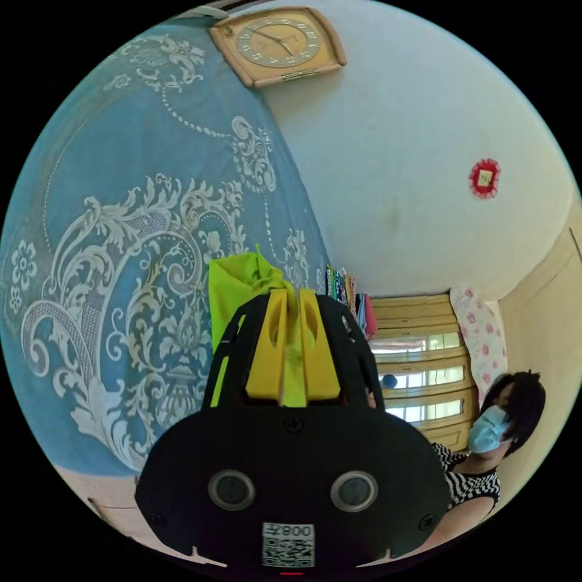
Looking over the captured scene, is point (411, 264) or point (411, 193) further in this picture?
point (411, 264)

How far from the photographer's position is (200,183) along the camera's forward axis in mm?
213

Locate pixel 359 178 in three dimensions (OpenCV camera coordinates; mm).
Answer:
(322, -577, 686)

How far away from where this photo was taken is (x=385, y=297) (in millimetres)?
1803

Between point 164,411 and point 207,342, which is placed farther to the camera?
point 207,342

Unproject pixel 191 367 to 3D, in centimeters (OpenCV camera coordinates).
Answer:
(-13.7, 9.5, 19.2)

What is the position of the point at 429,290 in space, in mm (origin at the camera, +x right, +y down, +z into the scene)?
(1510, -66, 1540)

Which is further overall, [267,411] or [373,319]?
[373,319]

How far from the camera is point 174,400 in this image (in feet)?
0.506

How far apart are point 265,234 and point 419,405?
2.009m

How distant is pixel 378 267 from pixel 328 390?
4.887 ft

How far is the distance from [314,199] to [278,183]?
1.369ft

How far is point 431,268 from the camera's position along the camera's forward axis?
1.218 m

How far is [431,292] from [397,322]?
0.578 m

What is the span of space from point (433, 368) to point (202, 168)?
2.152 meters

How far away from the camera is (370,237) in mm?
1042

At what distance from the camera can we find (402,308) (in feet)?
5.444

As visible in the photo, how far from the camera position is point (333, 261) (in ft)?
4.363

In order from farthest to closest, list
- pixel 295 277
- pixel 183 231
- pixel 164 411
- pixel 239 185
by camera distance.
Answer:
pixel 295 277
pixel 239 185
pixel 183 231
pixel 164 411

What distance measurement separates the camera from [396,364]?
58.63 inches

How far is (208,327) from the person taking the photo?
23.2 centimetres

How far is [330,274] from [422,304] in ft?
4.301

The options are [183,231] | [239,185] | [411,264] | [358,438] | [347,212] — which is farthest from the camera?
[411,264]
